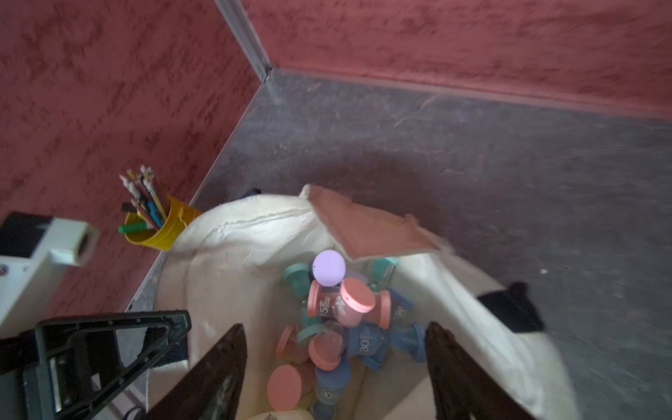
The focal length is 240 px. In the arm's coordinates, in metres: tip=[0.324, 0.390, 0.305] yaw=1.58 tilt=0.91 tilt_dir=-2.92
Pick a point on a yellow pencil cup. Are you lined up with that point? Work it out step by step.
Yellow pencil cup: at (159, 239)
Going straight down, the gripper lands at: (381, 326)
Offset right in the picture ≈ -0.349 m
Offset up in the picture ≈ 0.117 m
Picture right, in the arm's axes = (cos(yaw), sin(yaw)) = (cos(1.58), sin(1.58)) = (-0.009, 1.000)
Picture up, in the arm's axes = (-sin(yaw), cos(yaw)) = (-1.000, -0.009)
Move = offset right × picture right + offset up × picture up = -0.349 × (-0.009, 1.000) + 0.117 × (-1.000, -0.009) = (-0.114, -0.350) m
Goal = tip + move = (0.324, 0.390) + (-0.114, -0.350) = (0.210, 0.040) m
Distance to move = √((-0.114)² + (-0.350)²) = 0.368 m
Lined up (within 0.02 m)? 0.368 ≥ 0.02, so no
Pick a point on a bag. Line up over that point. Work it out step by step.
Bag: at (229, 257)
Going straight down, the gripper lands at: (381, 326)
Offset right in the picture ≈ -0.160 m
Offset up in the picture ≈ 0.067 m
Picture right, in the arm's axes = (cos(yaw), sin(yaw)) = (cos(1.58), sin(1.58)) = (-0.009, 1.000)
Picture up, in the arm's axes = (-sin(yaw), cos(yaw)) = (-1.000, -0.009)
Move = offset right × picture right + offset up × picture up = -0.160 × (-0.009, 1.000) + 0.067 × (-1.000, -0.009) = (-0.066, -0.161) m
Goal = tip + move = (0.324, 0.390) + (-0.066, -0.161) = (0.258, 0.229) m
Distance to move = √((-0.066)² + (-0.161)²) = 0.174 m
Lined up already (within 0.02 m)? 0.174 ≥ 0.02, so no
